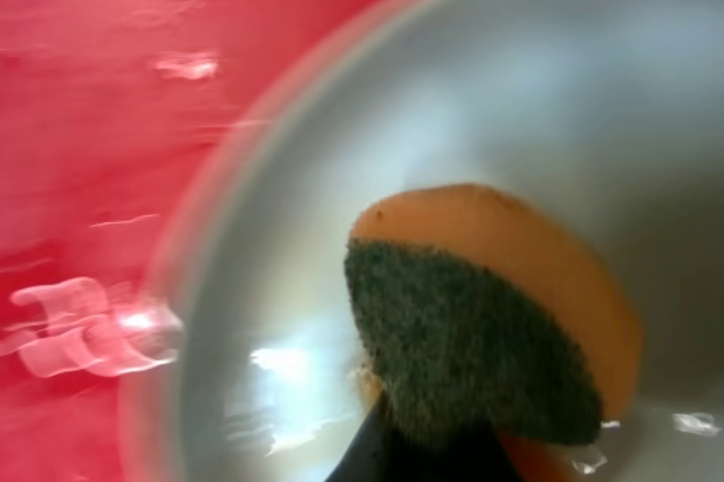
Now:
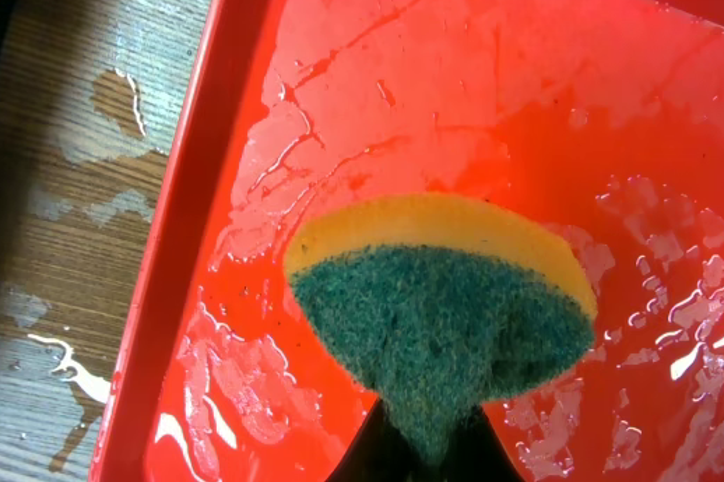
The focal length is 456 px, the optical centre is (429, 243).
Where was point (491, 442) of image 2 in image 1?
on the gripper
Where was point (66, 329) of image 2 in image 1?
out of view
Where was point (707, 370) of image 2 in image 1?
out of view
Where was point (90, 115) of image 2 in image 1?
out of view
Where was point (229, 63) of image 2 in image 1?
out of view
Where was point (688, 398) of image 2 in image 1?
out of view
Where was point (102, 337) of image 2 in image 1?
out of view
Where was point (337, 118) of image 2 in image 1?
out of view
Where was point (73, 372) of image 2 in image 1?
out of view
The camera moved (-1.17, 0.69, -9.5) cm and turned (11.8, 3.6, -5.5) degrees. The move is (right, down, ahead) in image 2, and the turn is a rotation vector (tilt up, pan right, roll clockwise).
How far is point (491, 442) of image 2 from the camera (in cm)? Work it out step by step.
Same point in image 1: it moves with the camera, so can't triangulate
Estimated depth: about 6.7 cm
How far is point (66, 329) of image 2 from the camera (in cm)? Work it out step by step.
Same point in image 1: out of view, so can't triangulate
Estimated depth: about 18.2 cm
